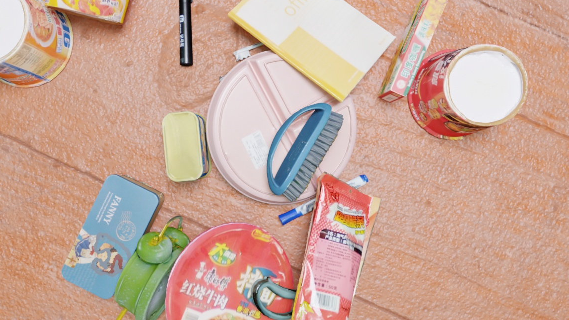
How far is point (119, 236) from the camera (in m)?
0.644
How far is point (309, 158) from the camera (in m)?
0.596
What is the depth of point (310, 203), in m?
0.680
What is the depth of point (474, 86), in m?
0.585
